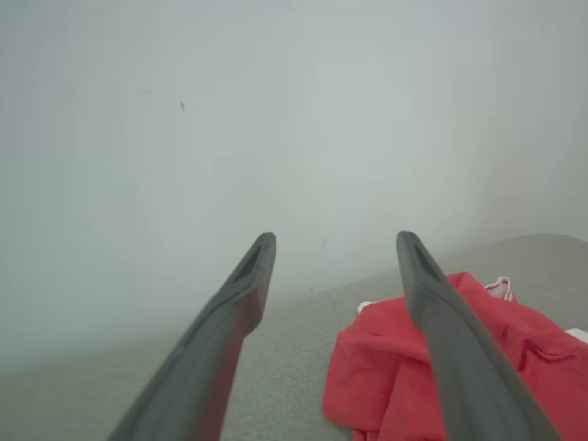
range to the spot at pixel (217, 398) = 7 centimetres
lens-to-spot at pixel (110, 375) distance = 29 centimetres
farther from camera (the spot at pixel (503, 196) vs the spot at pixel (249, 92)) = The spot at pixel (503, 196)
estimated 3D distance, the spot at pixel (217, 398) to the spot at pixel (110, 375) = 29 centimetres
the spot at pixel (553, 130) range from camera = 62 centimetres
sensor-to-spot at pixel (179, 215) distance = 46 centimetres
